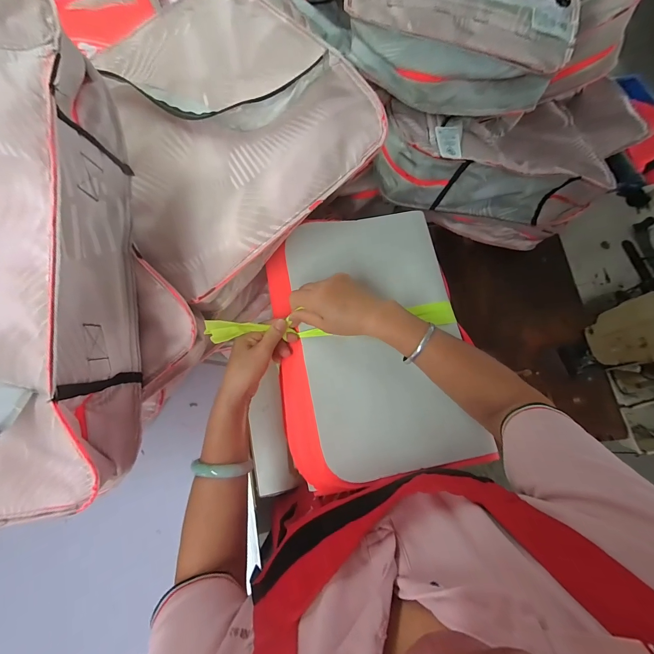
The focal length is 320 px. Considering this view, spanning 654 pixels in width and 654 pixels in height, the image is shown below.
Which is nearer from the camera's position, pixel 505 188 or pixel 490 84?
pixel 490 84

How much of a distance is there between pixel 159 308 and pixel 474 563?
1.309ft

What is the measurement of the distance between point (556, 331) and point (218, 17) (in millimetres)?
877

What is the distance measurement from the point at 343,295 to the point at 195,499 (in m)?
0.297

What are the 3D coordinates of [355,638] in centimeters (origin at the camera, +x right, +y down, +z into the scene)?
(1.7, 18.6, 19.2)

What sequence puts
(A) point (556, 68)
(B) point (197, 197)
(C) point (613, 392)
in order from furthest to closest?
(C) point (613, 392)
(A) point (556, 68)
(B) point (197, 197)

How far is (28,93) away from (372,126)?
341 millimetres

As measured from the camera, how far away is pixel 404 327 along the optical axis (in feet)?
1.303

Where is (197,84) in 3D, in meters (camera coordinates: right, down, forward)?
(-0.190, -0.356, 0.472)

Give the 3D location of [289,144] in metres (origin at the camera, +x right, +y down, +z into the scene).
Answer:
(-0.048, -0.232, 0.407)

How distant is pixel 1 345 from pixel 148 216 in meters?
0.246

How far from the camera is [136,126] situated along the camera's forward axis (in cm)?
45.7

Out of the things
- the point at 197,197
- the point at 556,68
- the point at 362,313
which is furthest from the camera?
the point at 556,68

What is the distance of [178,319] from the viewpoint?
0.400 m

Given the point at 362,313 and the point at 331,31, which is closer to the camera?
the point at 362,313

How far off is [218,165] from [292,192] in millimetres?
129

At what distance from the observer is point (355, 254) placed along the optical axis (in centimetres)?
50.3

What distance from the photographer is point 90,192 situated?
1.095 feet

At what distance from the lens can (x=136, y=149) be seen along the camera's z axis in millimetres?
460

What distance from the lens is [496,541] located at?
238mm

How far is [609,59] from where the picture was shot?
634 millimetres

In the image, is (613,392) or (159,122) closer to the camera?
(159,122)

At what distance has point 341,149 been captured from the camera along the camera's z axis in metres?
0.403
